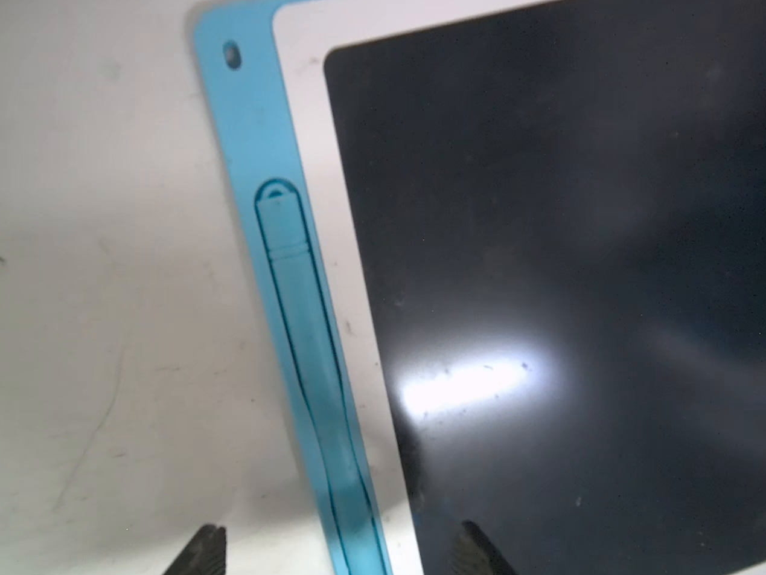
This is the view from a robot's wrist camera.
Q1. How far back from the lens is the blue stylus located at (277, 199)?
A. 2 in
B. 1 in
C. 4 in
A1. C

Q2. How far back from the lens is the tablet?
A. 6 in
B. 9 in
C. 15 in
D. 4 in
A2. D

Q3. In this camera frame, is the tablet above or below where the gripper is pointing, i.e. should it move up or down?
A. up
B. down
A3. A

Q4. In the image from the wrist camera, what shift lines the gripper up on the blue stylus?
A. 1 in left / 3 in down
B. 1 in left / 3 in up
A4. B

